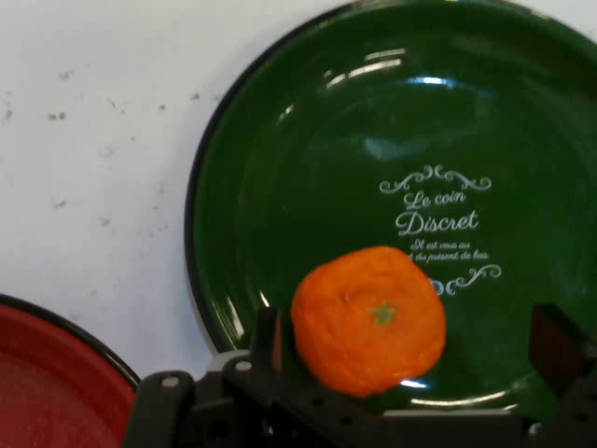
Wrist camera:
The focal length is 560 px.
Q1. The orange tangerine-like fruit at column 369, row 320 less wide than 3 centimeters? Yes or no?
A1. No.

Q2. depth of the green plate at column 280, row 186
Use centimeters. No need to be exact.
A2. 28 centimeters.

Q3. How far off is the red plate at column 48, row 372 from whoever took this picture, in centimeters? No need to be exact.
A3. 24 centimeters.

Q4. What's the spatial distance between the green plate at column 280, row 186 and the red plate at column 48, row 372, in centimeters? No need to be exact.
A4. 13 centimeters.

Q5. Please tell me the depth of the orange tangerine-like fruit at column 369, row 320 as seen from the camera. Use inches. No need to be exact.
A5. 8 inches.

